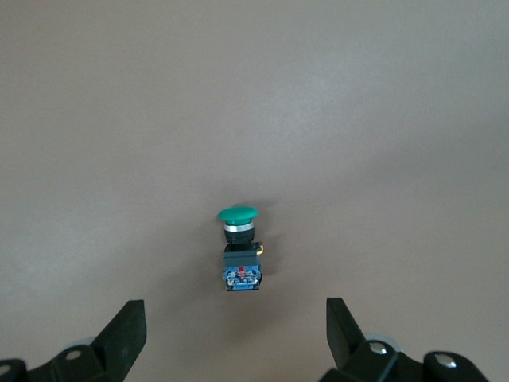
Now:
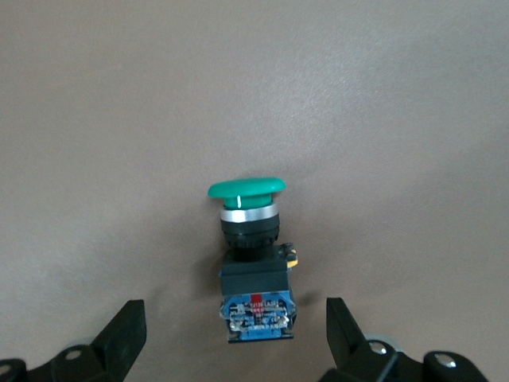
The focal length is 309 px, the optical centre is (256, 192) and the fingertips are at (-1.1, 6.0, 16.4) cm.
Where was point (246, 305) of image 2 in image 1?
[235, 272]
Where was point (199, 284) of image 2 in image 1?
[211, 262]
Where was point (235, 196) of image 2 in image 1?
[232, 220]
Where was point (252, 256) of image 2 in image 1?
[240, 248]
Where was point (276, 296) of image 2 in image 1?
[251, 268]
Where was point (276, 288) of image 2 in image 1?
[251, 264]
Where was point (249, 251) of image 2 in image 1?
[238, 246]
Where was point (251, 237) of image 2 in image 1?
[239, 239]
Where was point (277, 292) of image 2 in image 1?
[251, 266]
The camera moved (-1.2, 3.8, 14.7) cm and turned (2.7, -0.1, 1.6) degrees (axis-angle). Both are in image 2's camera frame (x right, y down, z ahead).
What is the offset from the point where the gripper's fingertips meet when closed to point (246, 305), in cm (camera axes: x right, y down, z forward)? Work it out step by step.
Match in image 1: (235, 272)
Lens distortion: small, but the point shifts too little to triangulate reliably
Depth by eye ≈ 14.8 cm
Right of the camera = (x − centre x) × depth / focal length = (246 − 256) × 14.8 / 309 = -0.5 cm
Down from the camera = (y − centre y) × depth / focal length = (305 − 192) × 14.8 / 309 = 5.4 cm
From the fingertips = (right, down, depth) − fingertips = (-0.5, 5.4, 14.8) − (-1.1, 6.0, 16.4) = (0.6, -0.6, -1.6) cm
Between the fingers? yes
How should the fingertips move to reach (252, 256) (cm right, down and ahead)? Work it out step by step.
Match in image 1: (240, 248)
Lens distortion: small, but the point shifts too little to triangulate reliably
Depth by eye ≈ 15.2 cm
Right of the camera = (x − centre x) × depth / focal length = (252 − 256) × 15.2 / 309 = -0.2 cm
Down from the camera = (y − centre y) × depth / focal length = (256 − 192) × 15.2 / 309 = 3.1 cm
From the fingertips = (right, down, depth) − fingertips = (-0.2, 3.1, 15.2) − (-1.1, 6.0, 16.4) = (0.9, -2.9, -1.2) cm
Between the fingers? no
